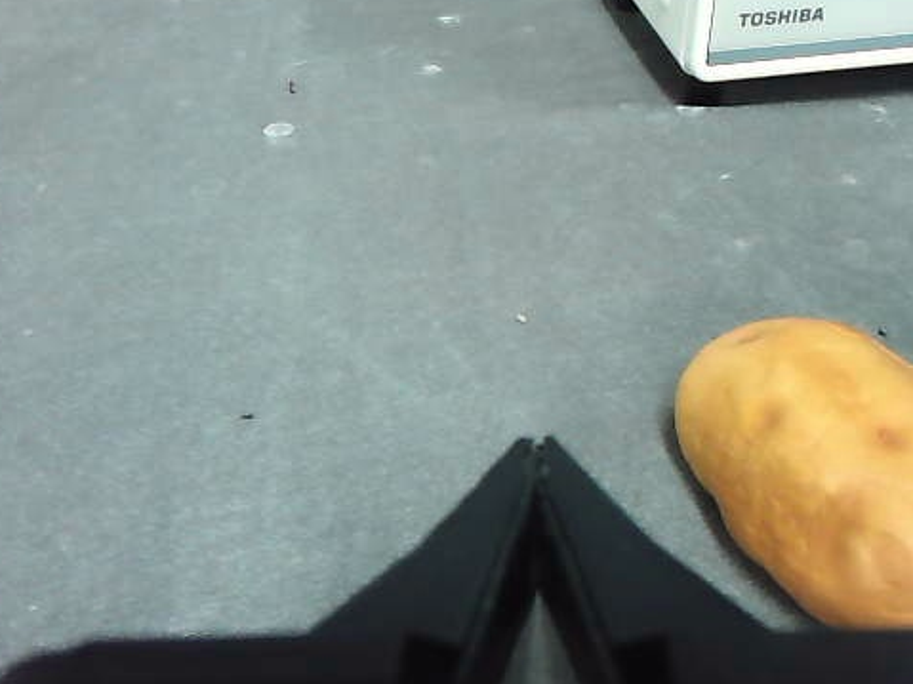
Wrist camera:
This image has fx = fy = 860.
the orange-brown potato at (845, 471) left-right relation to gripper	Right
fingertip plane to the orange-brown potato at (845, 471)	6.3cm
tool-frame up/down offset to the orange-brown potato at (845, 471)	Down by 3.5cm
